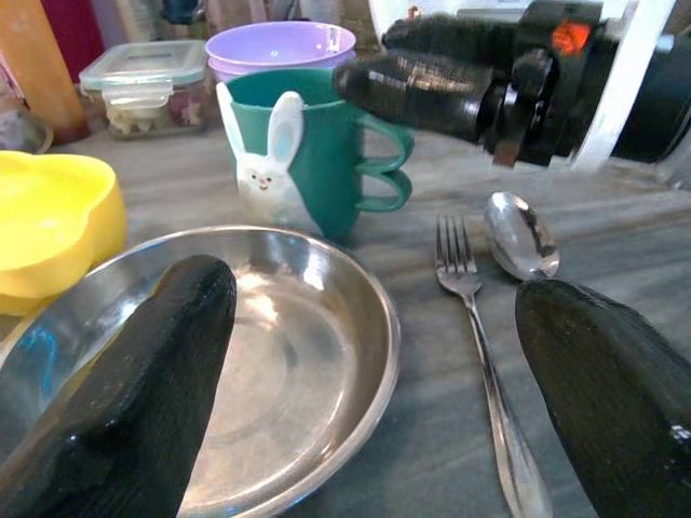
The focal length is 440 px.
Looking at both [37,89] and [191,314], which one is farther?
[37,89]

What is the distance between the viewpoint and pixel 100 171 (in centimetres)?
24.4

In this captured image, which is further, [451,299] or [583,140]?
[451,299]

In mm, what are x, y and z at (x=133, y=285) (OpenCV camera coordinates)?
(-106, 15, 214)

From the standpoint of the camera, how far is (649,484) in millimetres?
61

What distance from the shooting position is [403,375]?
19.6cm

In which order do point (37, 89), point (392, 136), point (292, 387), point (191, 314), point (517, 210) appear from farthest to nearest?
1. point (37, 89)
2. point (517, 210)
3. point (392, 136)
4. point (292, 387)
5. point (191, 314)

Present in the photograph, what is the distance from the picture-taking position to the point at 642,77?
13.5 cm

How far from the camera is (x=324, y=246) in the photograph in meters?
0.226

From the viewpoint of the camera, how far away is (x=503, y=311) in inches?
8.89

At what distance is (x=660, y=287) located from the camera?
239mm

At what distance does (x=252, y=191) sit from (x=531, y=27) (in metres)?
0.152

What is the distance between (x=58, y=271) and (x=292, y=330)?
108 millimetres

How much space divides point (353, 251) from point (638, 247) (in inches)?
6.90

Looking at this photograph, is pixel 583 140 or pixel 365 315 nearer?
pixel 583 140

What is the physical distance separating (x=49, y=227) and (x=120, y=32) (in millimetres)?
436

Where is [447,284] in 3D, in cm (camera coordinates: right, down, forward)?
(5.3, 1.6, 24.0)

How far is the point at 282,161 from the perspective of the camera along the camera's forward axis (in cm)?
21.9

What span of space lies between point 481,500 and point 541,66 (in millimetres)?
147

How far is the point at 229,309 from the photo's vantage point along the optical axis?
0.095 metres

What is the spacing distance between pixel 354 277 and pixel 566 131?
10.8 cm

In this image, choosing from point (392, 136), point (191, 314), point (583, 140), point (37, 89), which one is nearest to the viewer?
point (191, 314)

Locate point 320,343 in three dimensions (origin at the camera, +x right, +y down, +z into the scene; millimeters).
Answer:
(-14, 41, 204)
